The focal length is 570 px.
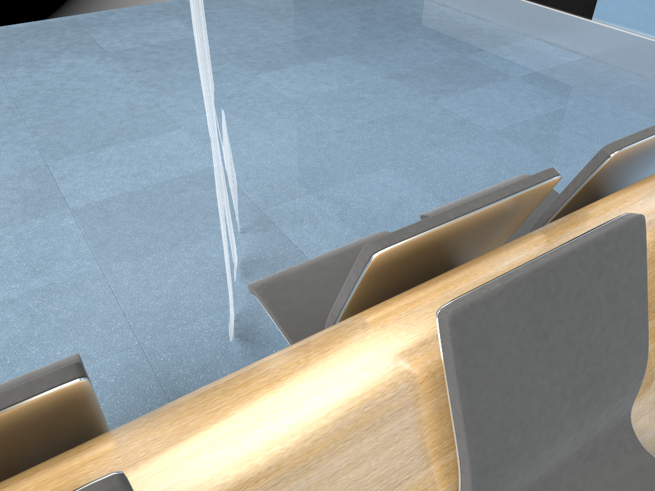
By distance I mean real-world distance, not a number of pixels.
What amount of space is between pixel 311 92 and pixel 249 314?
2025 millimetres

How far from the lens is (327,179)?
2.83m

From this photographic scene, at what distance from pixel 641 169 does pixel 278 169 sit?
178cm

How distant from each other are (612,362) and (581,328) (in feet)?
0.45

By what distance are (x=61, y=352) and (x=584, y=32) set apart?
408 cm

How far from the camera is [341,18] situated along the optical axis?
4927 millimetres

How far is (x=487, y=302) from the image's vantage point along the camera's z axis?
0.87 meters

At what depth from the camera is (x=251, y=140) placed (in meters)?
3.15

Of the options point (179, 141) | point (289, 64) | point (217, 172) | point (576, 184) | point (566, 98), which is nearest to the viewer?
point (576, 184)

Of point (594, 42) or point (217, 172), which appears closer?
point (217, 172)

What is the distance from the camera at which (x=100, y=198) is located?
2685mm

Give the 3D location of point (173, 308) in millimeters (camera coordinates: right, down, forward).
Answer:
(-572, 234, 2108)

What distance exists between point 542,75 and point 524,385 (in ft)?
11.4

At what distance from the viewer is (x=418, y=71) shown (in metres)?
3.96

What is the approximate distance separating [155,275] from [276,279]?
0.82m

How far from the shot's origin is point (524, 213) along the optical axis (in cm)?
125

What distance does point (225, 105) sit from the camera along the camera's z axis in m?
3.50

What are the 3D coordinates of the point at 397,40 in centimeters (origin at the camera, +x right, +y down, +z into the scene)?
(55, -162, 448)

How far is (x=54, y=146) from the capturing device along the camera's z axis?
10.1ft

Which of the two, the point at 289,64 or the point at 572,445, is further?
the point at 289,64

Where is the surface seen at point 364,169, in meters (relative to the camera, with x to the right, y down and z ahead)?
(0.19, -0.39, 2.91)

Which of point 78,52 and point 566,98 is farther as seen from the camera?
point 78,52

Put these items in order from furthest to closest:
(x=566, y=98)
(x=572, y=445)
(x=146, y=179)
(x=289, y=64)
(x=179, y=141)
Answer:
(x=289, y=64) > (x=566, y=98) > (x=179, y=141) > (x=146, y=179) > (x=572, y=445)
